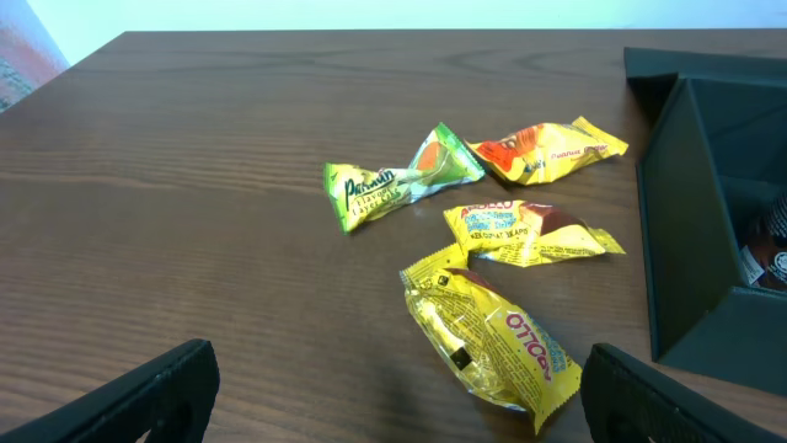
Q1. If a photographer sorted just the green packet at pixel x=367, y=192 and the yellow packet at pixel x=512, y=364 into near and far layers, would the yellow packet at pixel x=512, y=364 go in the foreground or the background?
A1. the foreground

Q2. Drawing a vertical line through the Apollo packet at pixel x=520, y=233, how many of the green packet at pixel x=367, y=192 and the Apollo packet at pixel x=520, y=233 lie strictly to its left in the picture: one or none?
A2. one

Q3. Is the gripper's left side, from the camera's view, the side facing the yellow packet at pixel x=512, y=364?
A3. no

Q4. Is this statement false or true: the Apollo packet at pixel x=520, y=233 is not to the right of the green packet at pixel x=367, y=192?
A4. false

